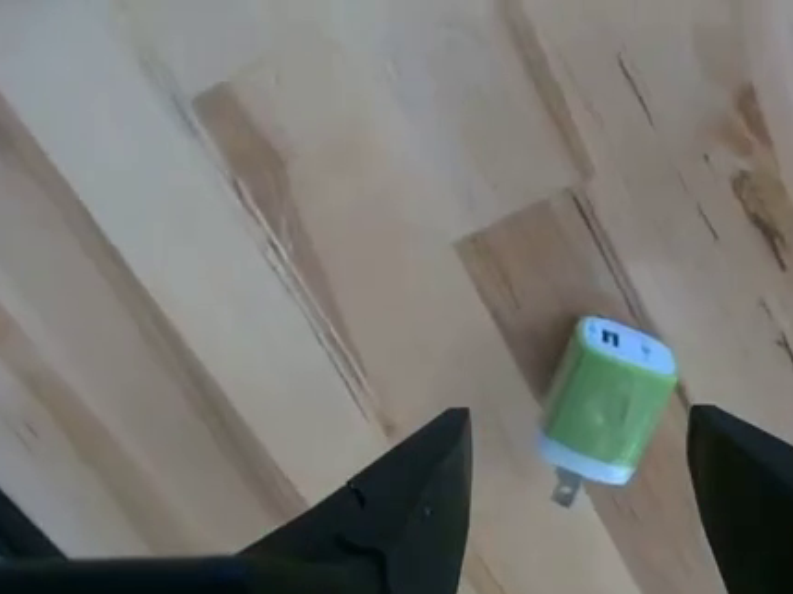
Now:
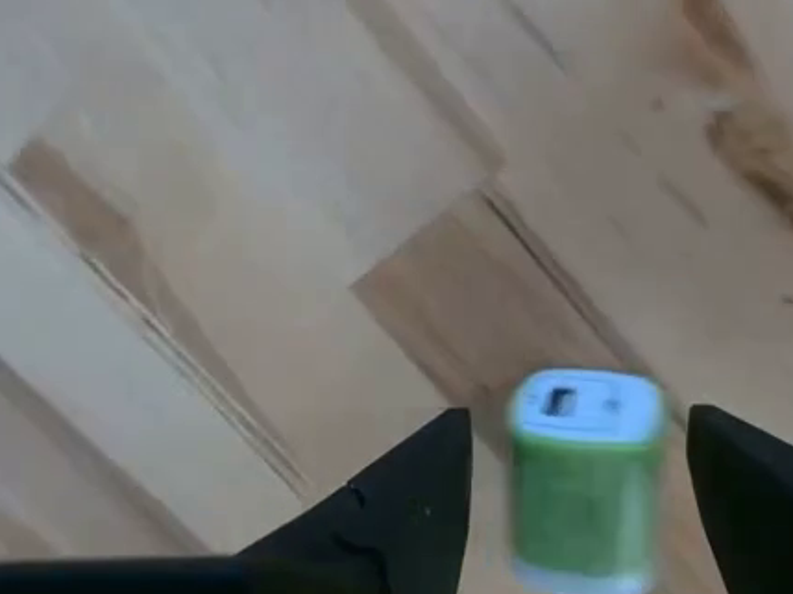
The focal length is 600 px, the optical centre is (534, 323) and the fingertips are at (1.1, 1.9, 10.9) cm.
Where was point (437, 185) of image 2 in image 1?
[540, 181]
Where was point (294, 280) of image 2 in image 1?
[409, 230]
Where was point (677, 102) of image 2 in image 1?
[718, 160]
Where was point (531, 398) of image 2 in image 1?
[590, 329]
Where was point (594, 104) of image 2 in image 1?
[665, 149]
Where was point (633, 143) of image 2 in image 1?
[684, 180]
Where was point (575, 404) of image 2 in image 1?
[618, 342]
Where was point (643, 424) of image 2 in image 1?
[668, 364]
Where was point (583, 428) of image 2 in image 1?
[629, 359]
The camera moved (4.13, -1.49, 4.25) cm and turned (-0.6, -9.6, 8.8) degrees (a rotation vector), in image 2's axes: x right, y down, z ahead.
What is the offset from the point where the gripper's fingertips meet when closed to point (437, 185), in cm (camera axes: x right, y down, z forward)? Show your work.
Same point in image 1: (540, 181)
Lens distortion: small
Corrected for the turn = (540, 181) rotated by (0.6, 9.6, -8.8) degrees = (619, 165)
Shift in x = 619 - 437 = 182 px
Pixels from centre = 619 - 534 = 85 px
Depth = (focal length * move right - pixels from centre * move ahead) / shift = (600 * 4.13 - 85 * 4.25) / 182 = (2478 - 361.25) / 182 = 2116.75 / 182 = 11.6 cm
Right of the camera = (x - centre x) * depth / focal length = (437 - 534) * 11.6 / 600 = -1.9 cm
Down from the camera = (y - centre y) * depth / focal length = (185 - 323) * 11.6 / 600 = -2.7 cm
Offset = (right, down, depth) - fingertips = (-1.9, -2.7, 11.6) - (1.1, 1.9, 10.9) = (-3.0, -4.6, 0.7) cm
Between the fingers? no
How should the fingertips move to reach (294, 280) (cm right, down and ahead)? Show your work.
Same point in image 1: (409, 230)
Lens distortion: small
Corrected for the turn = (409, 230) rotated by (0.6, 9.6, -8.8) degrees = (498, 238)
Shift in x = 498 - 294 = 204 px
Pixels from centre = 498 - 534 = -36 px
Depth = (focal length * move right - pixels from centre * move ahead) / shift = (600 * 4.13 - (-36) * 4.25) / 204 = (2478 - (-153)) / 204 = 2631 / 204 = 12.9 cm
Right of the camera = (x - centre x) * depth / focal length = (294 - 534) * 12.9 / 600 = -5.2 cm
Down from the camera = (y - centre y) * depth / focal length = (280 - 323) * 12.9 / 600 = -0.9 cm
Offset = (right, down, depth) - fingertips = (-5.2, -0.9, 12.9) - (1.1, 1.9, 10.9) = (-6.3, -2.8, 2.0) cm
Between the fingers? no
